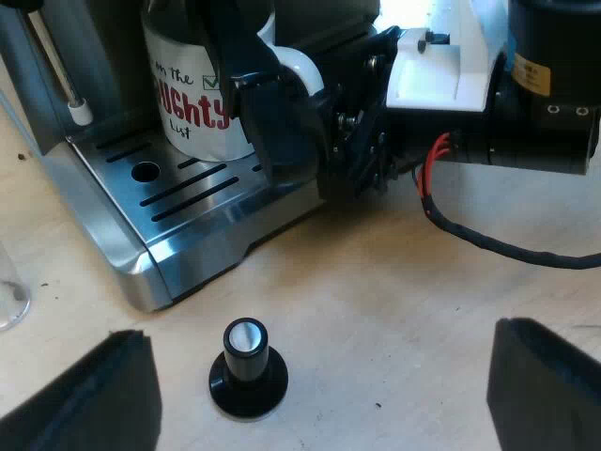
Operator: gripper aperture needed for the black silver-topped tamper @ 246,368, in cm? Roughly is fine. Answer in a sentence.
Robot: A grasp on the black silver-topped tamper @ 246,368 requires a jaw opening of about 5 centimetres.
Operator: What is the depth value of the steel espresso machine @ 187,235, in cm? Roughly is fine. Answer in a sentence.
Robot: In camera coordinates, the steel espresso machine @ 187,235 has a depth of 36 centimetres.
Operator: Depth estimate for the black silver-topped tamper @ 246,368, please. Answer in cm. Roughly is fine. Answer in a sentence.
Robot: The estimated depth of the black silver-topped tamper @ 246,368 from the camera is 32 centimetres.
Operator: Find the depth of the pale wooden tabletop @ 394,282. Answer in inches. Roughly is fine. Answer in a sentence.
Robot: The pale wooden tabletop @ 394,282 lies at roughly 16 inches from the camera.
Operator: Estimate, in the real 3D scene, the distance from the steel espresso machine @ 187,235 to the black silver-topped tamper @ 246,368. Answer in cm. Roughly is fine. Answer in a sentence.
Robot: Taking depth into account, the steel espresso machine @ 187,235 and the black silver-topped tamper @ 246,368 are 10 centimetres apart.
